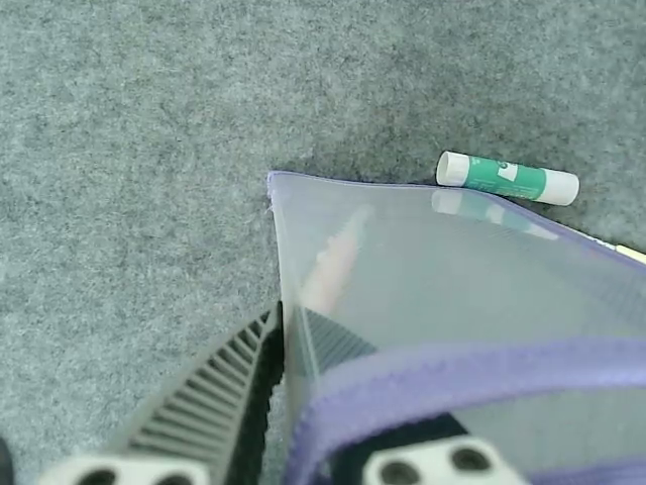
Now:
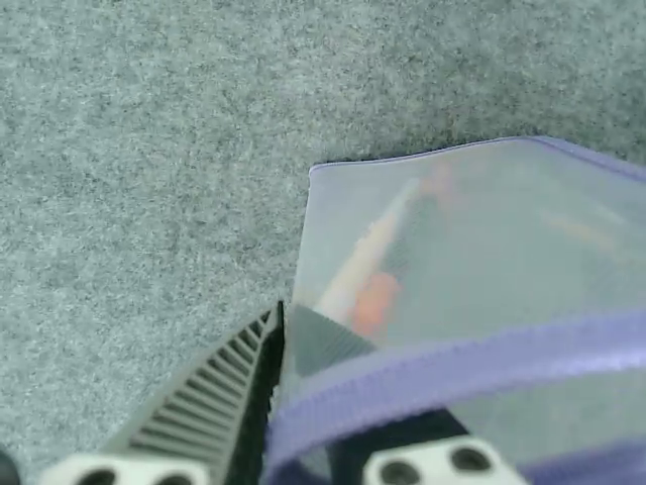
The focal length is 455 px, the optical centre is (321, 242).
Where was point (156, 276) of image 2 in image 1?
[108, 294]
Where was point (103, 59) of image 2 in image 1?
[37, 80]
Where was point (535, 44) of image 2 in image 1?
[469, 36]
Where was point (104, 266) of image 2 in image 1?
[54, 288]
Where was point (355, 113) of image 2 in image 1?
[296, 117]
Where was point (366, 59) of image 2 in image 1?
[303, 62]
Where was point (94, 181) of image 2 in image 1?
[37, 203]
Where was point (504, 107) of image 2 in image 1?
[443, 100]
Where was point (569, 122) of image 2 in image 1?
[508, 110]
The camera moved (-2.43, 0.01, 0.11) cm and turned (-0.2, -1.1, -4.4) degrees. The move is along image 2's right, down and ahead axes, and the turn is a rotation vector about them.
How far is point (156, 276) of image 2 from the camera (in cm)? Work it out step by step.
Same point in image 1: (108, 294)
Lens distortion: small
Corrected for the turn = (108, 294) rotated by (0.2, 1.1, 4.4) degrees = (115, 276)
Shift in x = 115 - 156 = -41 px
Pixels from centre = 115 - 321 = -206 px
Depth = (focal length · move right - pixels from centre · move ahead) / shift = (455 · (-2.43) - (-206) · 0.11) / (-41) = (-1105.65 - (-22.66)) / (-41) = -1082.99 / (-41) = 26.4 cm
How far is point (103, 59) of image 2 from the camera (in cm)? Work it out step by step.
Same point in image 1: (37, 80)
Lens distortion: small
Corrected for the turn = (37, 80) rotated by (0.2, 1.1, 4.4) degrees = (62, 59)
Shift in x = 62 - 103 = -41 px
Pixels from centre = 62 - 321 = -259 px
Depth = (focal length · move right - pixels from centre · move ahead) / shift = (455 · (-2.43) - (-259) · 0.11) / (-41) = (-1105.65 - (-28.49)) / (-41) = -1077.16 / (-41) = 26.3 cm
